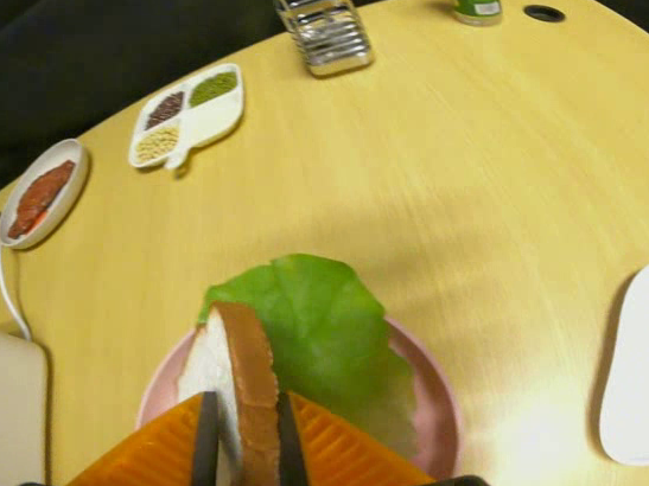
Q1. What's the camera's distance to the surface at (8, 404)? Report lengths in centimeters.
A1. Somewhere near 23.1 centimeters.

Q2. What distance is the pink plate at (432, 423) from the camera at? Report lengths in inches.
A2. It's about 7.2 inches away.

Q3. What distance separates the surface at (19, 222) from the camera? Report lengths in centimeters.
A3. 44.6 centimeters, roughly.

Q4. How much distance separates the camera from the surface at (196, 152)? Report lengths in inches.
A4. That's 15.6 inches.

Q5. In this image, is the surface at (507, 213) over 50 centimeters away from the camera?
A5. No

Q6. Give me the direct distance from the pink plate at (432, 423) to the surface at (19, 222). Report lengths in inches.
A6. Around 23.2 inches.

